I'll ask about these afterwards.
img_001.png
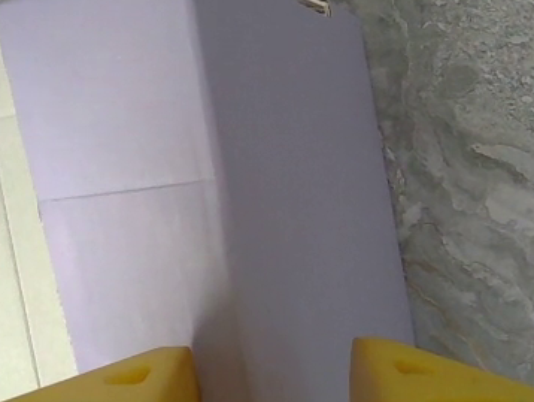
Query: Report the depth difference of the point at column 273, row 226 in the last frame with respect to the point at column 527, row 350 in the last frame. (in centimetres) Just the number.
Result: -10.7
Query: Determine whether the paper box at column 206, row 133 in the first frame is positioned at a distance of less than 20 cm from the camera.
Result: yes
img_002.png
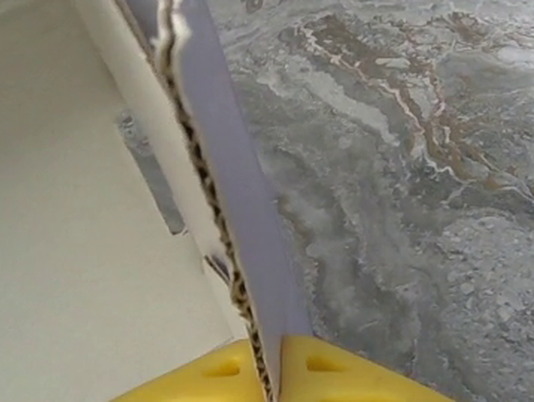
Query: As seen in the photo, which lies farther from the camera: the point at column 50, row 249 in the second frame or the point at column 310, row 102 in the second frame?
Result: point at column 310, row 102 in the second frame
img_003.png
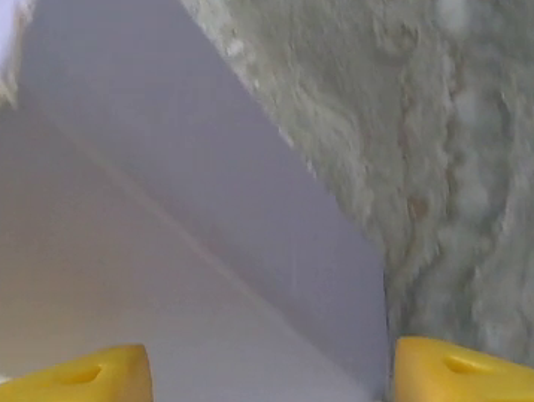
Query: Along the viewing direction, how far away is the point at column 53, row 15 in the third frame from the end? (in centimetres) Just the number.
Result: 9.2
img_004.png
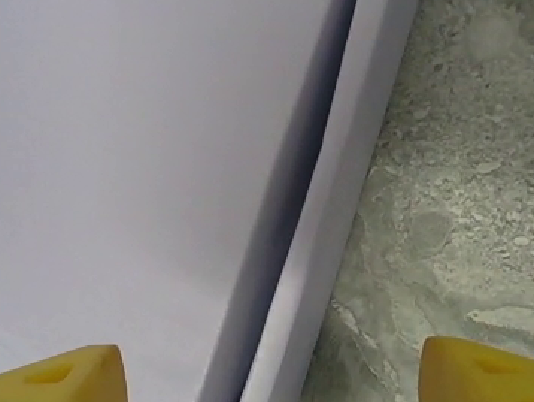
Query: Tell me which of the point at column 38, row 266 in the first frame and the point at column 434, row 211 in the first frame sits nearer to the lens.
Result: point at column 434, row 211 in the first frame
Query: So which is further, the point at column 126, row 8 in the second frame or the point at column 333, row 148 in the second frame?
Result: point at column 333, row 148 in the second frame
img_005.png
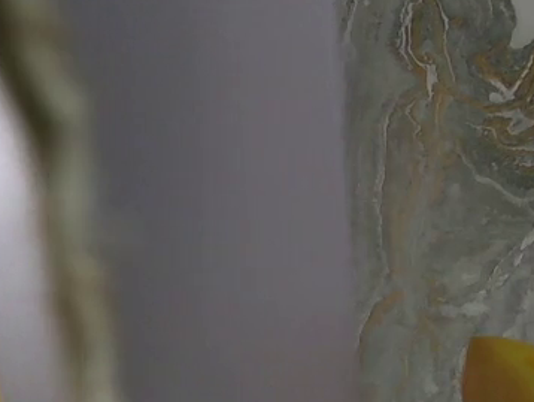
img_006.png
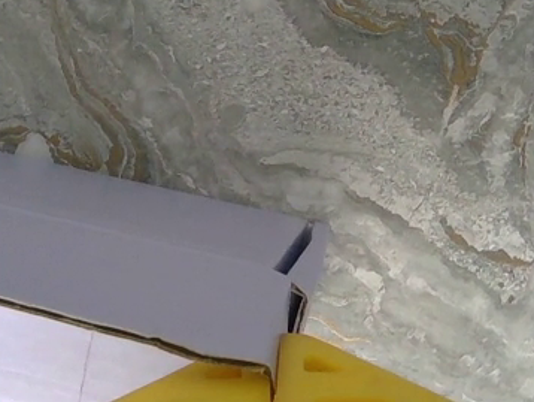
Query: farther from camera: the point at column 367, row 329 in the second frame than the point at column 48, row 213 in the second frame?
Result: yes
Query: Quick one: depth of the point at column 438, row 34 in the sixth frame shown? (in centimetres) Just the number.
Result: 24.7
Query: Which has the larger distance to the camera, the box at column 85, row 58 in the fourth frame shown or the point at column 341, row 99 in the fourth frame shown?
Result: box at column 85, row 58 in the fourth frame shown
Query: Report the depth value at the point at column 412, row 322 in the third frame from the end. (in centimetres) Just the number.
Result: 16.5
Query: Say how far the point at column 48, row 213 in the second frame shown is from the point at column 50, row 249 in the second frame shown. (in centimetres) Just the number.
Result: 0.9
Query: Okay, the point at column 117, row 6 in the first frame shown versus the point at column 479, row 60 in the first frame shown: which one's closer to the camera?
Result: point at column 117, row 6 in the first frame shown
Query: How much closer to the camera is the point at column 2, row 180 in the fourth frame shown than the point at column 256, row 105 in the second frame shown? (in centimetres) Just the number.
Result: 10.4
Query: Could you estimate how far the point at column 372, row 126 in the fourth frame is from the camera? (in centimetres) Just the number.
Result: 14.9
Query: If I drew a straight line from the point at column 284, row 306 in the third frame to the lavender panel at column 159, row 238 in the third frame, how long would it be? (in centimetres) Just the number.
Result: 3.9
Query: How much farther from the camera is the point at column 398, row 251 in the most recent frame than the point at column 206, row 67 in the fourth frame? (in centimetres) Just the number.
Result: 11.6
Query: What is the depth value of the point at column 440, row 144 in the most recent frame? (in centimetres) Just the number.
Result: 24.7
